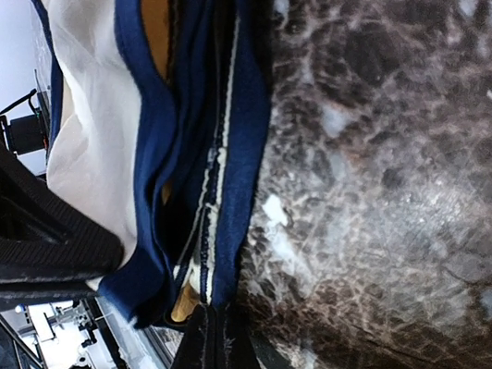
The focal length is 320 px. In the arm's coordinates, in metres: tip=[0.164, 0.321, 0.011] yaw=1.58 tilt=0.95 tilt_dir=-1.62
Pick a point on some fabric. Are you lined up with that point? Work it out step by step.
Fabric: at (161, 103)
Going straight down, the gripper lands at: (226, 324)
Error right in the picture ≈ -0.003 m
Error up in the picture ≈ 0.072 m
Picture right, in the arm's axes = (cos(yaw), sin(yaw)) = (cos(1.58), sin(1.58)) = (-0.009, 1.000)
Picture up, in the arm's axes = (-sin(yaw), cos(yaw)) = (-1.000, -0.009)
Move = error right · picture right + error up · picture up = -0.003 · (-0.009, 1.000) + 0.072 · (-1.000, -0.009) = (-0.072, -0.004) m
New position = tip + move = (0.164, 0.321) + (-0.072, -0.004) = (0.092, 0.317) m
Length of the move = √((-0.072)² + (-0.004)²) = 0.072 m
Lined up (within 0.02 m)? 0.072 ≥ 0.02, so no
